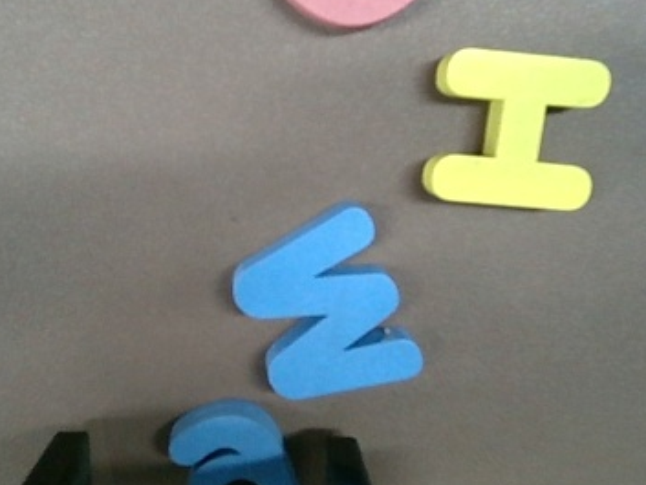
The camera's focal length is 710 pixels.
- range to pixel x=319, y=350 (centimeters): 15
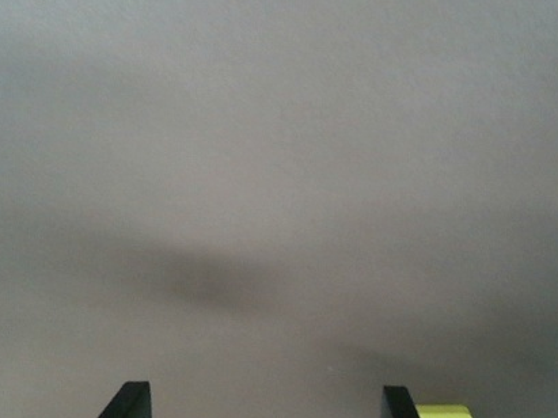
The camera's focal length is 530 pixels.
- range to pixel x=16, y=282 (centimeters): 27
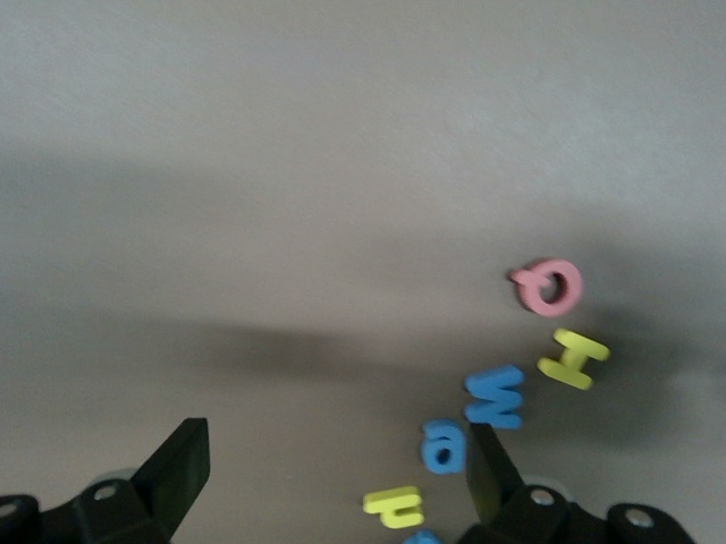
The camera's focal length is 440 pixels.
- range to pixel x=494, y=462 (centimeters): 12
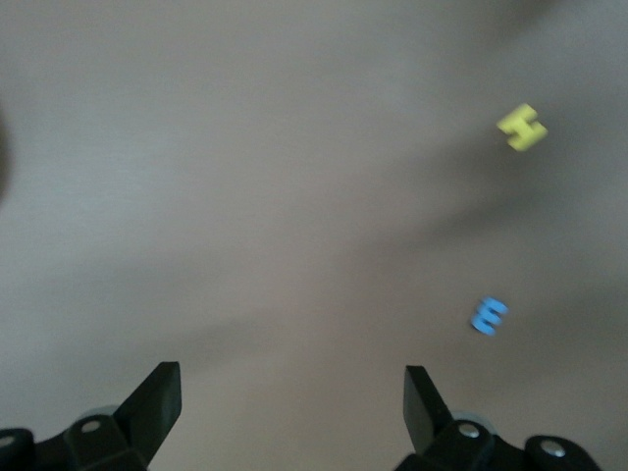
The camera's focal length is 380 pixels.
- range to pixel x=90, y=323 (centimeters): 40
